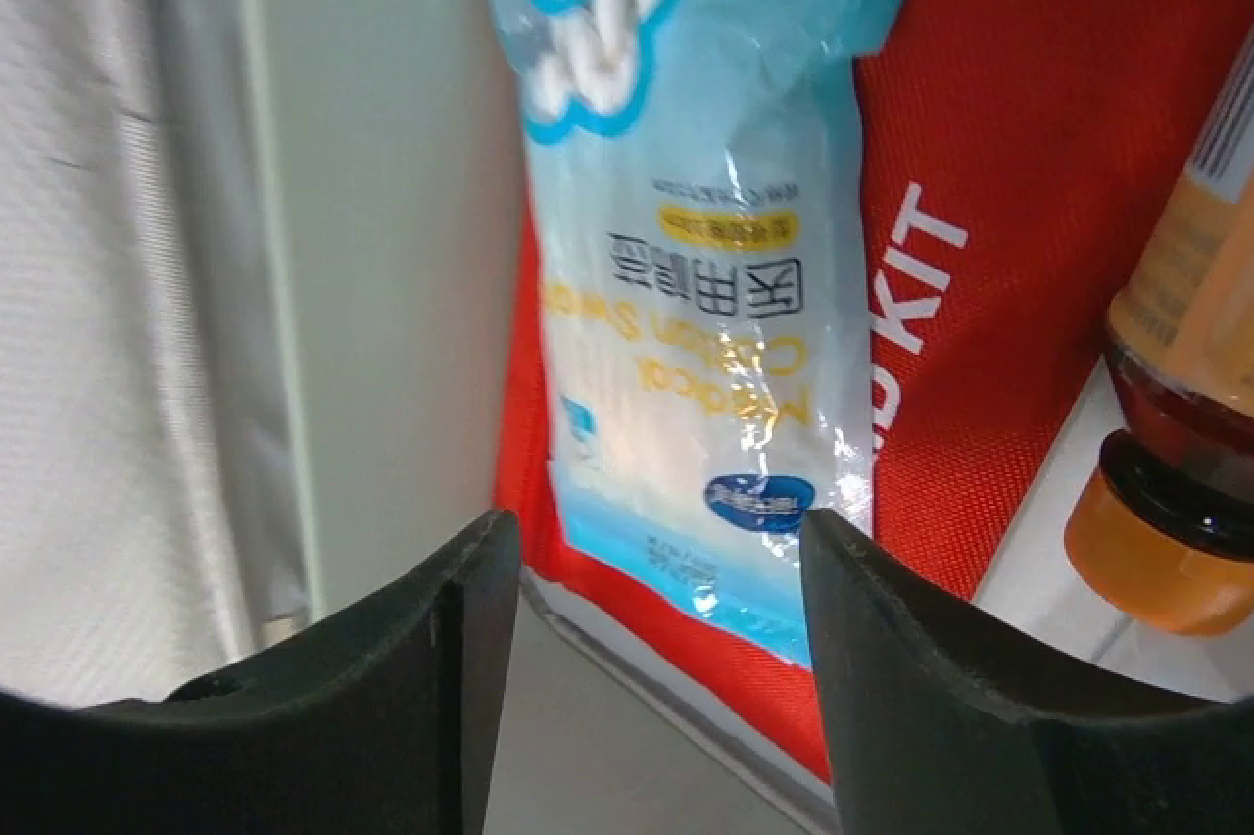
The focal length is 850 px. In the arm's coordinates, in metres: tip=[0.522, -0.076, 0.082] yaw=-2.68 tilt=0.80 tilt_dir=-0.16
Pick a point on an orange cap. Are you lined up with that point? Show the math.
Orange cap: pixel (1192, 590)
Going straight down, the gripper lands at: (754, 462)
Offset right in the picture ≈ 0.077 m
Offset up in the picture ≈ 0.007 m, after correcting for the viewing angle (in raw pixels, the point is below the landing spot)
Picture right, in the arm's axes = (cos(yaw), sin(yaw)) = (cos(-2.68), sin(-2.68)) = (-0.895, -0.445)
Picture up, in the arm's axes = (-sin(yaw), cos(yaw)) = (0.445, -0.895)
Move = offset right × picture right + offset up × picture up = 0.077 × (-0.895, -0.445) + 0.007 × (0.445, -0.895) = (-0.066, -0.041) m
New position = tip + move = (0.522, -0.076) + (-0.066, -0.041) = (0.456, -0.117) m
Distance to move = √((-0.066)² + (-0.041)²) = 0.078 m
Lined up (within 0.02 m)? 0.078 ≥ 0.02, so no
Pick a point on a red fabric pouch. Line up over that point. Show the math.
Red fabric pouch: pixel (1047, 71)
Going straight down, the gripper lands at: (754, 462)
Offset right in the picture ≈ 0.041 m
Offset up in the picture ≈ 0.073 m
Picture right, in the arm's axes = (cos(yaw), sin(yaw)) = (cos(-2.68), sin(-2.68)) = (-0.895, -0.445)
Picture up, in the arm's axes = (-sin(yaw), cos(yaw)) = (0.445, -0.895)
Move = offset right × picture right + offset up × picture up = 0.041 × (-0.895, -0.445) + 0.073 × (0.445, -0.895) = (-0.004, -0.084) m
New position = tip + move = (0.522, -0.076) + (-0.004, -0.084) = (0.518, -0.160) m
Distance to move = √((-0.004)² + (-0.084)²) = 0.084 m
Lined up before moving (within 0.02 m)? 0.084 ≥ 0.02, so no
